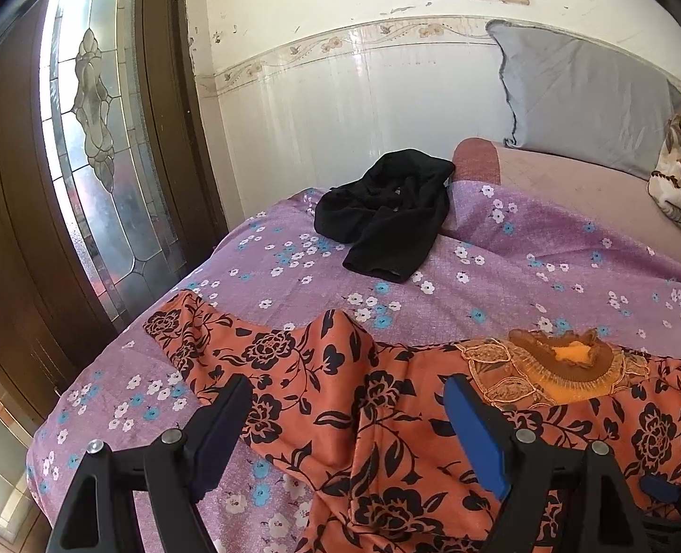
Taking depth into account, what's the distance between the spot at [289, 508] and the crumpled black garment seen at [389, 216]?
About 460 mm
Quick one: how much further out is the crumpled black garment seen at [389, 216] than the spot at [465, 492]?
About 349 mm
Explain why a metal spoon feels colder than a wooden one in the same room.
Metal conducts heat away from your hand faster than wood does.
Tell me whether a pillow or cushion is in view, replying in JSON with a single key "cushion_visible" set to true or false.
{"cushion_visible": true}
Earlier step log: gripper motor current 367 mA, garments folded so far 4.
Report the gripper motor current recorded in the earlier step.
367 mA
Which sits in front relative to the camera, the spot at [120, 352] or the spot at [190, 252]?
The spot at [120, 352]
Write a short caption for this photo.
Clothes laid out on a flowered cover, with a gripper reaching in from below.
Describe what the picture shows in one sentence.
An orange garment with black flowers and a crumpled black cloth lie on a purple flowered cover beside a dark door with patterned glass, with dark gripper fingers in the foreground.
